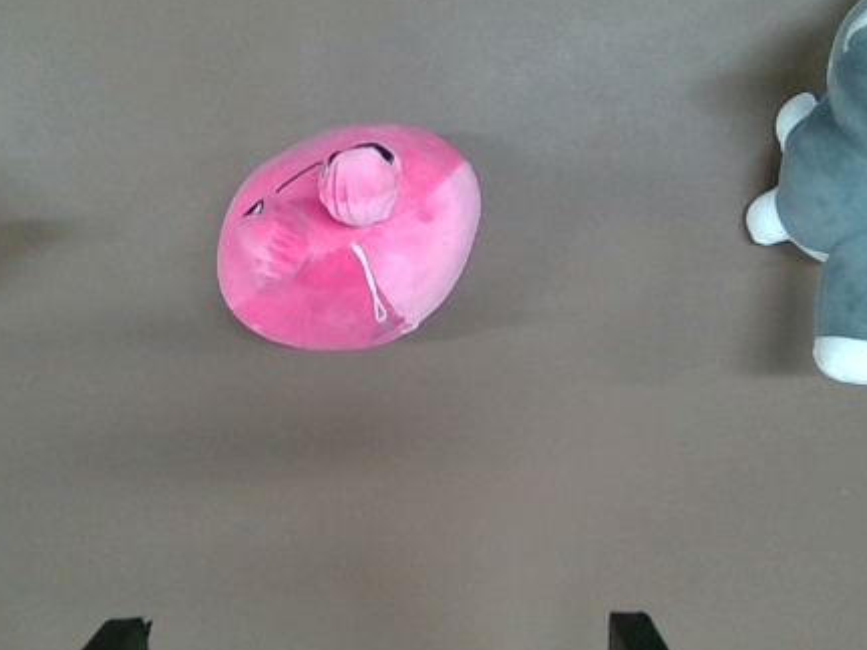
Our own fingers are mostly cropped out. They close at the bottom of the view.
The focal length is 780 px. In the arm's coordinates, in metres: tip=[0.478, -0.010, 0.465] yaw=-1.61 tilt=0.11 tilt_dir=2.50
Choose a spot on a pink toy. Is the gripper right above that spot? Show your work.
Pink toy: at (349, 236)
Where the gripper would land: (449, 297)
Gap right in the picture ≈ -0.053 m
Gap up in the picture ≈ 0.060 m
Picture right, in the arm's axes = (cos(yaw), sin(yaw)) = (cos(-1.61), sin(-1.61)) = (-0.039, -0.999)
Picture up, in the arm's axes = (-sin(yaw), cos(yaw)) = (0.999, -0.039)
Move = gap right × picture right + gap up × picture up = -0.053 × (-0.039, -0.999) + 0.060 × (0.999, -0.039) = (0.062, 0.051) m
Goal = tip + move = (0.478, -0.010) + (0.062, 0.051) = (0.540, 0.041) m
Length of the move = √(0.062² + 0.051²) = 0.080 m
Lined up (within 0.02 m)? 0.080 ≥ 0.02, so no
